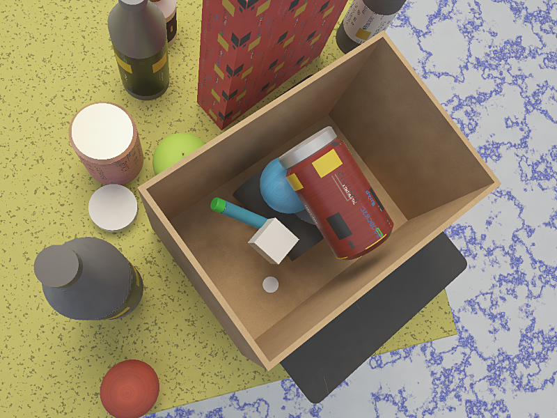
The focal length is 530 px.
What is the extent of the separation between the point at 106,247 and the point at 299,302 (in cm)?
29.7

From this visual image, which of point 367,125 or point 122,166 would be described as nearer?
point 122,166

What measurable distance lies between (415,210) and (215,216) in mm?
268

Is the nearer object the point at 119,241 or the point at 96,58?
the point at 119,241

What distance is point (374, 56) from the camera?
58.2 cm

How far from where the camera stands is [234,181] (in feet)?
2.346

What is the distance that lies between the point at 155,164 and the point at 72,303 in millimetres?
246

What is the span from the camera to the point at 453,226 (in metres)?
1.790

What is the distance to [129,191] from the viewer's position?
673 millimetres

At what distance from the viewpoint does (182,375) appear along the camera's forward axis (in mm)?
657

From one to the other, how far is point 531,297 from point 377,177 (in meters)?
1.308

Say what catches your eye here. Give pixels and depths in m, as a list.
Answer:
- marker (237,213): 0.590 m
- coin (270,284): 0.693 m
- cap (113,207): 0.665 m
- jar (337,195): 0.518 m

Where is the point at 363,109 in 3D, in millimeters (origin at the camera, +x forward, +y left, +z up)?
(668, -108, 126)

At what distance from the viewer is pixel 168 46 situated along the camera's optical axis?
737 millimetres

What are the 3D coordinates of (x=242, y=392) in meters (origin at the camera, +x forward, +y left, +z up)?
(1.565, 0.106, -0.544)

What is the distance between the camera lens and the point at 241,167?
2.256 ft

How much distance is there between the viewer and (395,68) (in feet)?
1.848

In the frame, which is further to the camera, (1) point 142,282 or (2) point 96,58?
(2) point 96,58
